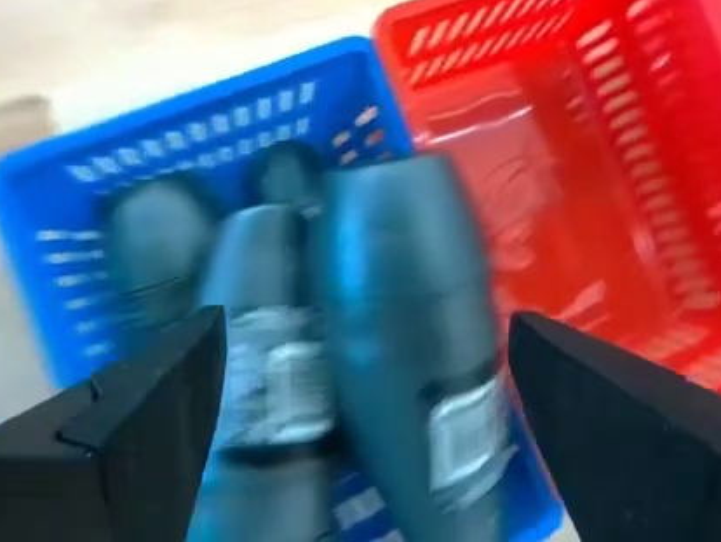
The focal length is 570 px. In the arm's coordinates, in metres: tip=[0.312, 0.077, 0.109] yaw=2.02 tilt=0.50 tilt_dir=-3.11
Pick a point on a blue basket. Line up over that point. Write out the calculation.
Blue basket: at (54, 201)
Spot straight below the gripper: (329, 322)
Offset right in the picture: about -0.073 m
Offset up in the picture: about 0.034 m
Picture right, in the arm's axes = (cos(yaw), sin(yaw)) = (cos(2.02), sin(2.02)) = (-0.434, 0.901)
Picture up, in the arm's axes = (-sin(yaw), cos(yaw)) = (-0.901, -0.434)
Move = offset right * picture right + offset up * picture up = -0.073 * (-0.434, 0.901) + 0.034 * (-0.901, -0.434) = (0.001, -0.081) m
Goal = tip + move = (0.312, 0.077) + (0.001, -0.081) = (0.313, -0.004) m
Length of the move = sqrt(0.001^2 + (-0.081)^2) = 0.081 m
Lined up already (within 0.02 m)? 0.081 >= 0.02, so no
